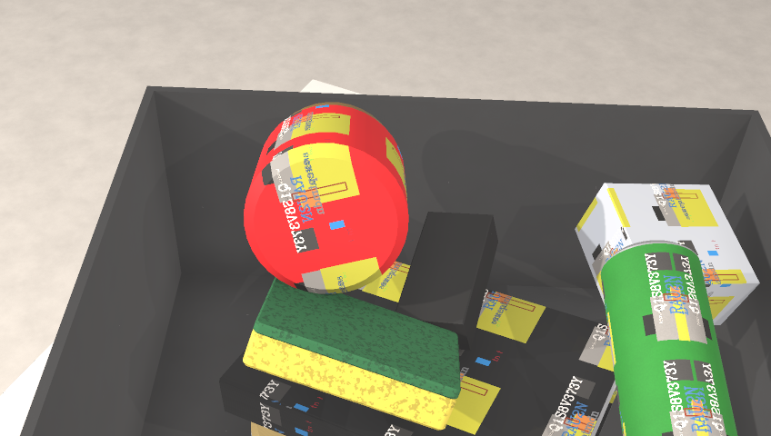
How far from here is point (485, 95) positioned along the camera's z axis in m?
2.29

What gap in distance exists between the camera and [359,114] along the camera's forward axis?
0.55 metres

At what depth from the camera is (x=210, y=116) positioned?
2.051 ft

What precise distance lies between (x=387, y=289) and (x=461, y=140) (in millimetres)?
113

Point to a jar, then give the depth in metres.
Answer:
(328, 200), 0.497 metres

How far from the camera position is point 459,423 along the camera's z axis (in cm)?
51.8

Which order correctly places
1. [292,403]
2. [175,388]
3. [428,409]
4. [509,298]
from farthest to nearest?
[175,388] → [509,298] → [292,403] → [428,409]

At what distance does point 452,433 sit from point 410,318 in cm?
6.9

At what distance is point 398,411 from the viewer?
1.580ft

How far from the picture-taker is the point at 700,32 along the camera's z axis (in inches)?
100.44

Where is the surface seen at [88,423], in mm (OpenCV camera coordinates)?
(-156, 108, 497)

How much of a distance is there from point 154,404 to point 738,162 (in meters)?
0.42

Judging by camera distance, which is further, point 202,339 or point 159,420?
point 202,339

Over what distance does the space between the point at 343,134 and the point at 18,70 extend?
201.2cm

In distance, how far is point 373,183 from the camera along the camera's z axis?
0.49 meters

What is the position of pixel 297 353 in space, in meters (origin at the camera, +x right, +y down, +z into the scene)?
(-0.044, 0.068, 0.475)

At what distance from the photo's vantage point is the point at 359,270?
1.685 feet

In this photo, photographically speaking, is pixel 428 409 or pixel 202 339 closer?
pixel 428 409

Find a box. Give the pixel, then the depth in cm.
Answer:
(450, 272), 56.3 cm
